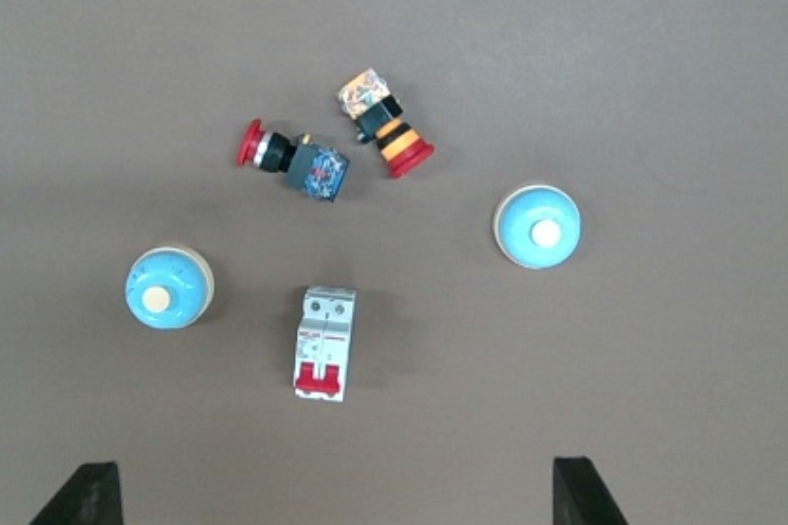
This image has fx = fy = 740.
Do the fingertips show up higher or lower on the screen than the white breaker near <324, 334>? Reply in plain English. In the shot, the fingertips appear lower than the white breaker near <324, 334>.
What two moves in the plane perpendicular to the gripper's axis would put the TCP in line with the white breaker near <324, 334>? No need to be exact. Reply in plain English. Go 3 centimeters to the left and 7 centimeters down.
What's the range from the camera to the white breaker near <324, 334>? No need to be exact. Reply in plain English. 51 centimeters or so.
